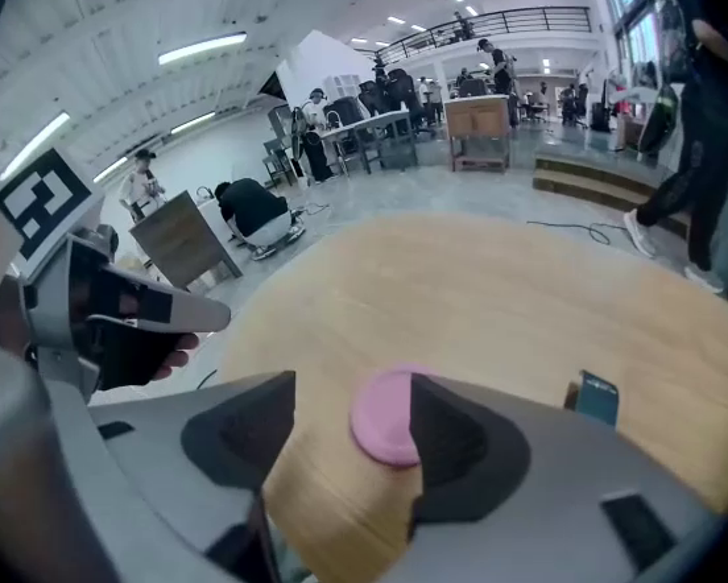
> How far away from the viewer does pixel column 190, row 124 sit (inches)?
106 inches
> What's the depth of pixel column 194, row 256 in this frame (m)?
1.06 meters
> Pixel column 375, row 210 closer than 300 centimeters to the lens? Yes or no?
Yes
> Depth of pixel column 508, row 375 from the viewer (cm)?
15 centimeters
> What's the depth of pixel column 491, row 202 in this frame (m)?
1.25 meters
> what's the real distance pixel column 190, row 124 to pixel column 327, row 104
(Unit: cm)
345 centimeters
